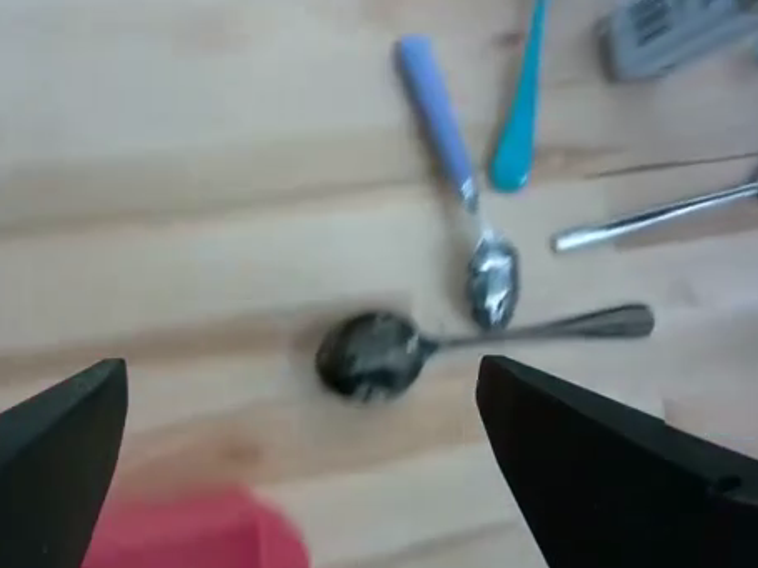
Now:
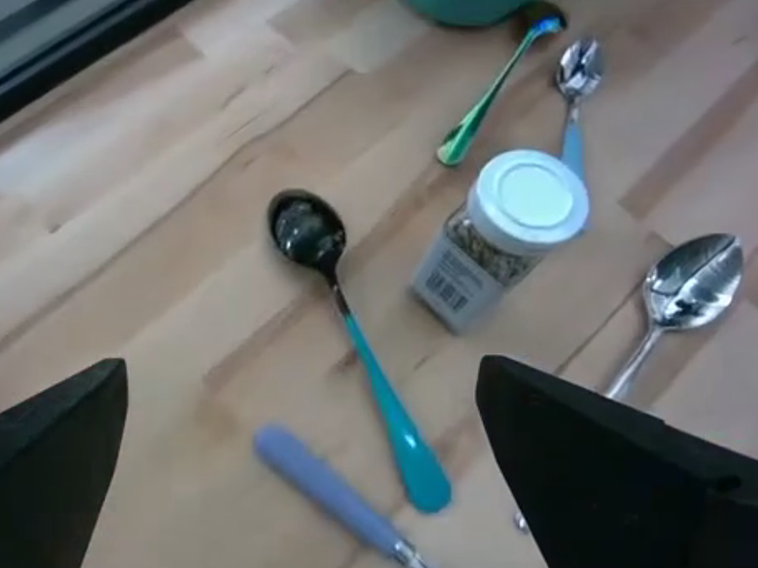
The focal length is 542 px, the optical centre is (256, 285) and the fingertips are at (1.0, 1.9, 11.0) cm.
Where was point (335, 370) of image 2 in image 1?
[492, 43]
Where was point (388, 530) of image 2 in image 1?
[466, 168]
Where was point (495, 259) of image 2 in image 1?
out of view
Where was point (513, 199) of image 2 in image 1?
out of view
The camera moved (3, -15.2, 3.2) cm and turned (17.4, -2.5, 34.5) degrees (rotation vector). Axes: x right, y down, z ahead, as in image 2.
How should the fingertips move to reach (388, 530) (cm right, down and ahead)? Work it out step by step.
In image 1: (466, 168)
Lens distortion: small
With the camera's turn undone = (466, 168) rotated by (-17.4, 2.5, -34.5) degrees = (428, 223)
Parallax in y = 223 − 530 = -307 px
Pixels from centre = 223 − 285 = -62 px
Depth = (focal length × move down − pixels from centre × move ahead) ÷ parallax = (542 × (-15.2) − (-62) × 3.2) ÷ (-307) = (-8238.4 − (-198.4)) ÷ (-307) = -8040 ÷ (-307) = 26.2 cm
Right of the camera ≈ 6.5 cm
Down from the camera ≈ 12.0 cm
From the fingertips = (right, down, depth) − fingertips = (6.5, 12.0, 26.2) − (1.0, 1.9, 11.0) = (5.5, 10.1, 15.2) cm
Between the fingers? no
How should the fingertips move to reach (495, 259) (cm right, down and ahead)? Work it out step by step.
In image 1: out of view, so can't triangulate
Depth by eye ≈ 23.1 cm
Right of the camera = (x − centre x) × depth ÷ focal length = (495 − 256) × 23.1 ÷ 542 = 10.2 cm
Down from the camera = (y − centre y) × depth ÷ focal length = (259 − 285) × 23.1 ÷ 542 = -1.1 cm
From the fingertips = (right, down, depth) − fingertips = (10.2, -1.1, 23.1) − (1.0, 1.9, 11.0) = (9.2, -3.0, 12.1) cm
Between the fingers? no
